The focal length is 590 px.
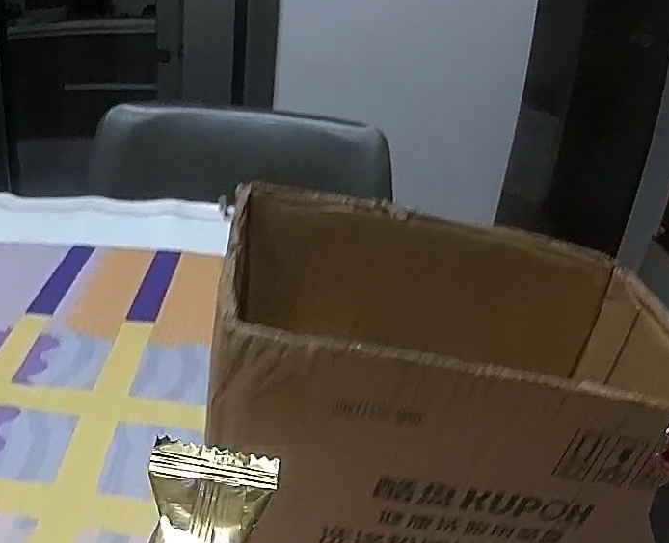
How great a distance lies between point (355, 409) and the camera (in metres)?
0.200

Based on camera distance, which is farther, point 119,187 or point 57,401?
point 119,187

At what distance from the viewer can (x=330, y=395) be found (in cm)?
19.7

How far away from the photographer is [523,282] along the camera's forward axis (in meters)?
0.342

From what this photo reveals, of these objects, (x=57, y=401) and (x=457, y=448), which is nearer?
(x=457, y=448)

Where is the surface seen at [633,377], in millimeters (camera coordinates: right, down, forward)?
(174, 47, 308)

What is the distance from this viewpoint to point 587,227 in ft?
10.108

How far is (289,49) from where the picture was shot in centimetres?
132.1

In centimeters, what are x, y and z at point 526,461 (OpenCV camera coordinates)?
(7.7, 6.7, 21.3)

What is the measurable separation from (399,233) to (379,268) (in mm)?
24

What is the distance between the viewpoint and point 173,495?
0.376ft

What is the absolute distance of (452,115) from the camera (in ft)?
4.616

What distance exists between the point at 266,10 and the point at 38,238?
920 mm

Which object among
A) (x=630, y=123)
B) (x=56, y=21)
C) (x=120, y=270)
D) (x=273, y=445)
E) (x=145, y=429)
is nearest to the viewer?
(x=273, y=445)

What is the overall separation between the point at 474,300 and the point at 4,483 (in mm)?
294

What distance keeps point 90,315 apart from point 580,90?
346.5cm

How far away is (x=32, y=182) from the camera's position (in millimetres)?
2537

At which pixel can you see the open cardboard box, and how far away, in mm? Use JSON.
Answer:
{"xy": [451, 446], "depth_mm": 209}
